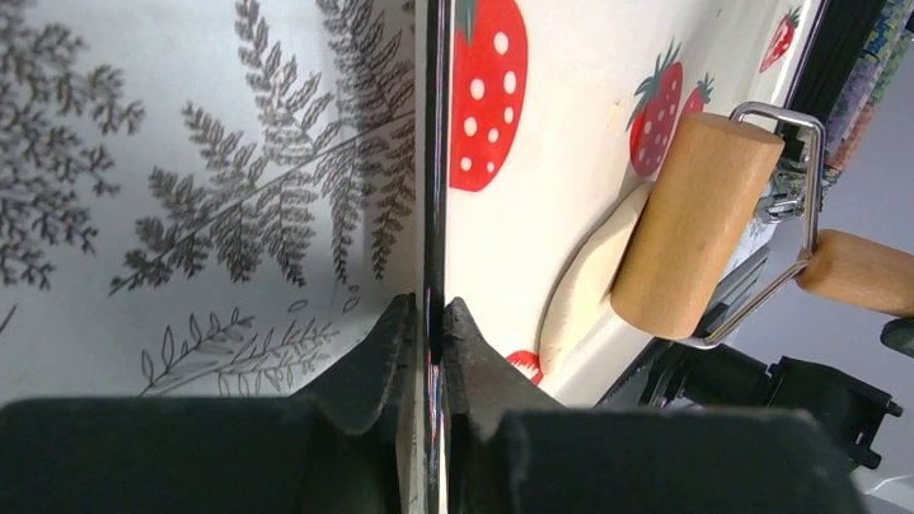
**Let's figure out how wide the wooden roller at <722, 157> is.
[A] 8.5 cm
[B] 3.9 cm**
B

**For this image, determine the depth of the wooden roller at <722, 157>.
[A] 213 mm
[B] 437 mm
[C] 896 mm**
A

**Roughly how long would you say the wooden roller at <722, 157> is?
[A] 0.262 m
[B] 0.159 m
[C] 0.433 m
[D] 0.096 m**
D

